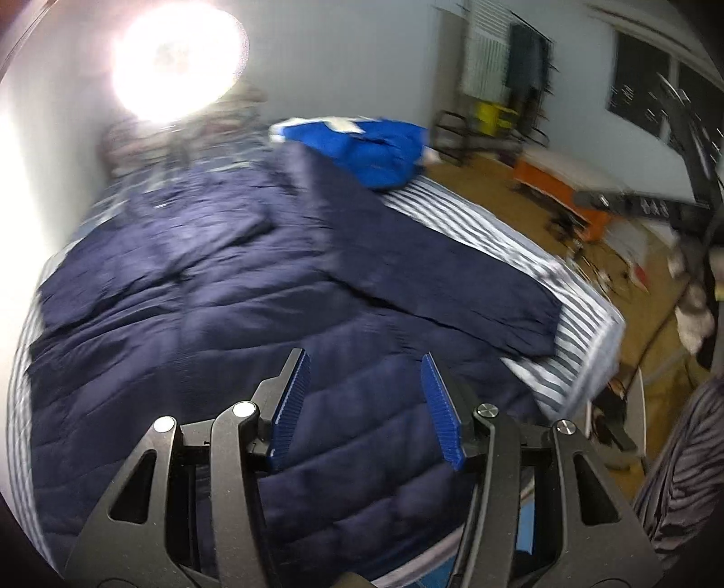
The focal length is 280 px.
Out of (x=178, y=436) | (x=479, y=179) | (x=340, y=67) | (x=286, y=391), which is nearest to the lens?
(x=178, y=436)

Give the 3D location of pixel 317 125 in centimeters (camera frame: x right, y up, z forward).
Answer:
(-9.8, 36.3, 53.9)

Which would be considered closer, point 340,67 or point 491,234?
point 491,234

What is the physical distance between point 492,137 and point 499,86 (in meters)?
0.517

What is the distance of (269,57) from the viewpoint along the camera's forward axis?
1.167 meters

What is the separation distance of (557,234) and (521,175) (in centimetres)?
51.1

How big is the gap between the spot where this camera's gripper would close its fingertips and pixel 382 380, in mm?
115

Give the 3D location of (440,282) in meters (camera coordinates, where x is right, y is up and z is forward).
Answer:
(0.096, 0.008, 0.336)

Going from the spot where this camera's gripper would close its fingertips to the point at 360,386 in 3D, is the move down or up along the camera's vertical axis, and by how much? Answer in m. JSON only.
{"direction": "down", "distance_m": 0.048}

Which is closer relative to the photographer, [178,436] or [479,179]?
[178,436]

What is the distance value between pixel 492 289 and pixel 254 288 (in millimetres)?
291

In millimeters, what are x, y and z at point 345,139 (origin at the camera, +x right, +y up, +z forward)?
(-33, 295, 493)

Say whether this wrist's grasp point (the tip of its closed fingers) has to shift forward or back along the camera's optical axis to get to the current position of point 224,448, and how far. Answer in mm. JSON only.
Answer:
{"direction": "back", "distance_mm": 76}

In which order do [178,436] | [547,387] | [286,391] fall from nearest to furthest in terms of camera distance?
[178,436] < [286,391] < [547,387]

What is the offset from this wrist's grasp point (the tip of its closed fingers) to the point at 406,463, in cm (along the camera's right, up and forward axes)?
(3.2, -9.1, 4.1)

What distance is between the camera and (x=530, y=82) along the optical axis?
1553 millimetres

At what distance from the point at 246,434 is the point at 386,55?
213.5 cm

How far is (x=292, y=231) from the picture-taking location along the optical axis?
395 mm

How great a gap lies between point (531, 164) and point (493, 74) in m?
1.028

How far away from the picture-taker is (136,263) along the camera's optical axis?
12.95 inches

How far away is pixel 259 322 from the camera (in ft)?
0.847

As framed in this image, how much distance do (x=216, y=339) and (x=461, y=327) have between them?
0.241m

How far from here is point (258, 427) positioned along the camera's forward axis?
68mm

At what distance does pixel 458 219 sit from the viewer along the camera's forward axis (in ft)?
1.603

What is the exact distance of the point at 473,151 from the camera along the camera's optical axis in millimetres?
2039

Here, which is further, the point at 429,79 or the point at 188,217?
the point at 429,79

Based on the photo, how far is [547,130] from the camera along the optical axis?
82.57 inches
